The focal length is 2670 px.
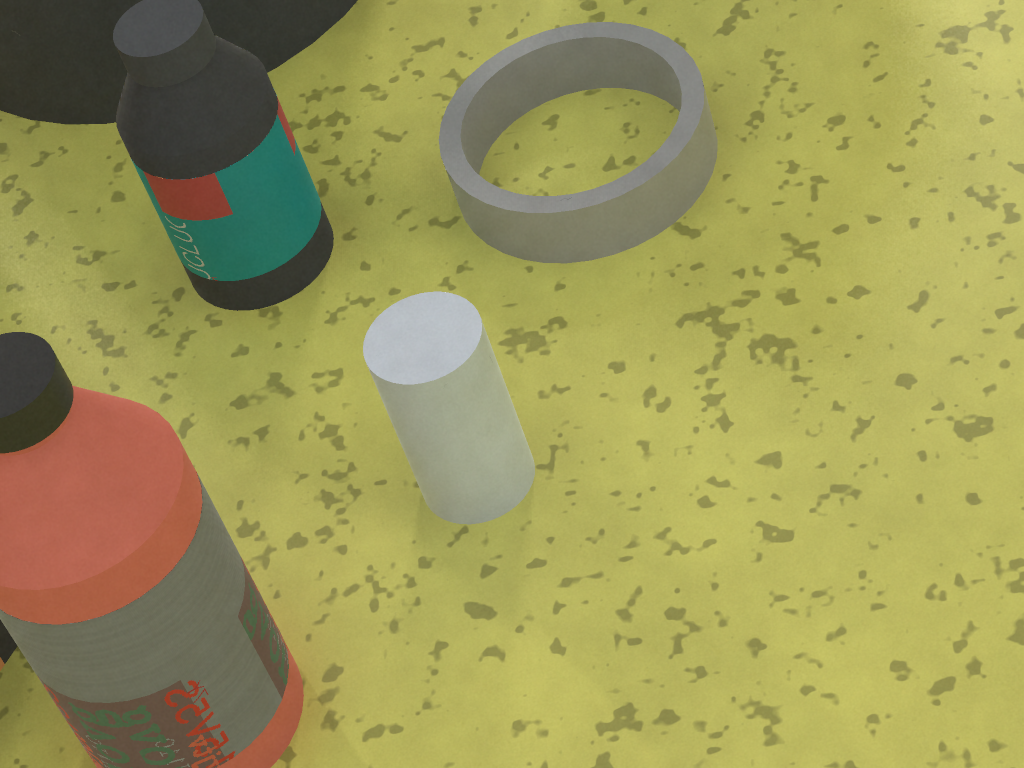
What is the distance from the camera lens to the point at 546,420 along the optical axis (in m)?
0.84

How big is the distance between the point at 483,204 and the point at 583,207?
36 millimetres

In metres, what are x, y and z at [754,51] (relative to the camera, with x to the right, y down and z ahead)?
(0.084, -0.116, 0.929)

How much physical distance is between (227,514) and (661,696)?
0.542 ft

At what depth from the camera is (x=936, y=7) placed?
0.92 meters

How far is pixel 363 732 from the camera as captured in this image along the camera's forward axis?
777 millimetres

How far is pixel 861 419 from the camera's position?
809mm

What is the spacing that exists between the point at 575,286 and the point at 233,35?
180 millimetres

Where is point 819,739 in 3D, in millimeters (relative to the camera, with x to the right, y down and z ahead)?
(85, 98, 738)

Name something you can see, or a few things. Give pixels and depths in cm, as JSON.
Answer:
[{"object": "bottle", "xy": [218, 159], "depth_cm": 85.5}]

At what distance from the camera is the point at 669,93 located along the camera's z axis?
3.005ft

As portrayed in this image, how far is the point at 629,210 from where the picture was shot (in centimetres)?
86.9

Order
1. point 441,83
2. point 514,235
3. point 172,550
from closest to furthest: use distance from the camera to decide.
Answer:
point 172,550 → point 514,235 → point 441,83

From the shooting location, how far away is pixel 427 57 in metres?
0.97

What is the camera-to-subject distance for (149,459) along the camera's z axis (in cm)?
70.5

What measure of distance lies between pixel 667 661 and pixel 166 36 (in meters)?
0.25

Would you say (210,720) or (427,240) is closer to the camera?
(210,720)

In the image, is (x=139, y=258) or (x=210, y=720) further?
(x=139, y=258)
